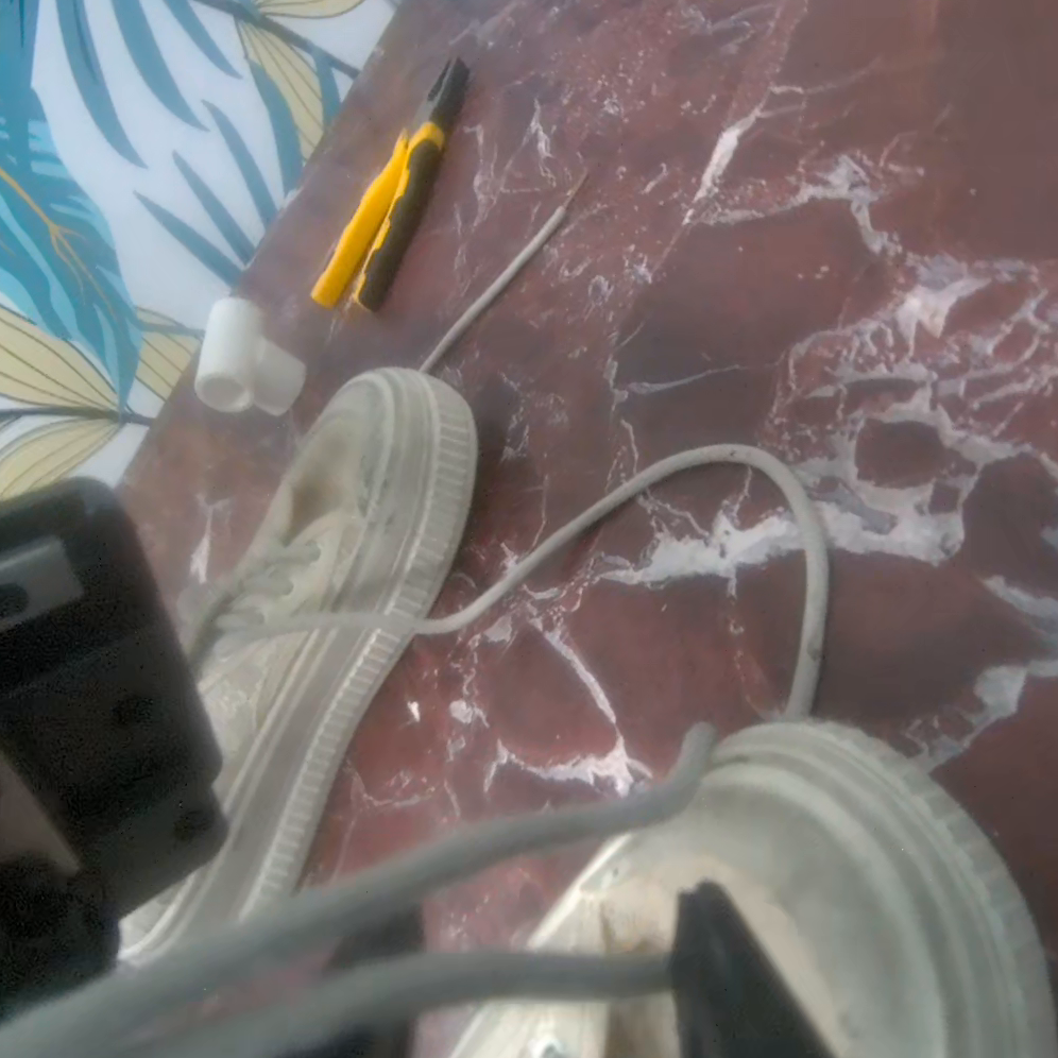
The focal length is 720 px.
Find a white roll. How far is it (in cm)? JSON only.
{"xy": [244, 375], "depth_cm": 43.3}
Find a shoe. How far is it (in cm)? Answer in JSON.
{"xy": [868, 884], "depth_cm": 12.6}
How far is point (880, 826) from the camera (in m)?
0.131
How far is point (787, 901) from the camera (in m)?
0.133
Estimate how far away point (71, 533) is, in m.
0.115
